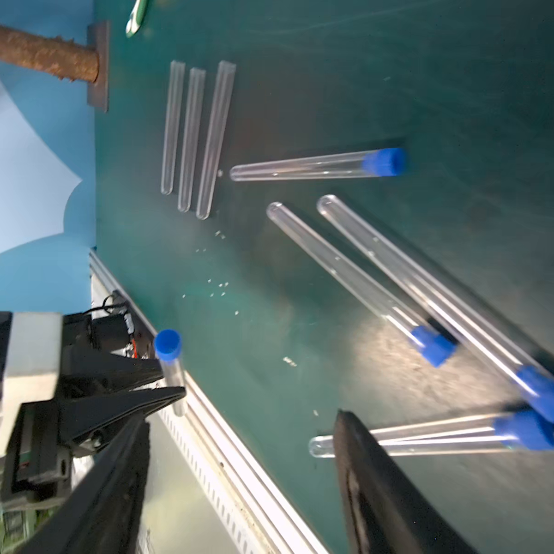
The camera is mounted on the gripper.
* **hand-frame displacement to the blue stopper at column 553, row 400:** Right: 140 mm / down: 26 mm / forward: 35 mm
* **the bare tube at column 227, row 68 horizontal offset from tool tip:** Left: 11 mm
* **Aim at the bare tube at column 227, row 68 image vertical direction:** Up
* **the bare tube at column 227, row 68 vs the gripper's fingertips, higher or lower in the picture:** Higher
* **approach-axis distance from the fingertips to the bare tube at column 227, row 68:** 286 mm
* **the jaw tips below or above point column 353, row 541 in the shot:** Above
